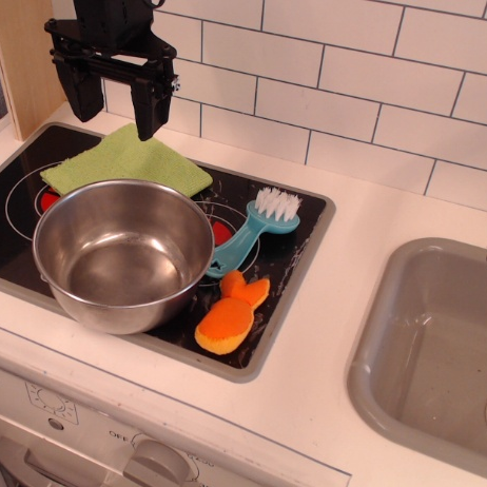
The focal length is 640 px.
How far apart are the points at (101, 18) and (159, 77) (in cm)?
5.0
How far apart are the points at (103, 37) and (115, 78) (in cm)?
3.4
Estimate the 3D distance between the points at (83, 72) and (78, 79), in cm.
0.7
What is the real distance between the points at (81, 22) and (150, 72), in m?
0.052
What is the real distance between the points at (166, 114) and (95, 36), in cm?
7.3
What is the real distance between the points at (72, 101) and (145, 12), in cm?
8.3
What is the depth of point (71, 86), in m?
0.444
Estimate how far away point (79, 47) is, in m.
0.441
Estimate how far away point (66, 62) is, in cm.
43.1
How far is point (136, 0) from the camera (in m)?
0.403
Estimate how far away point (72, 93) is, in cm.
44.9
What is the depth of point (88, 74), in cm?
45.6
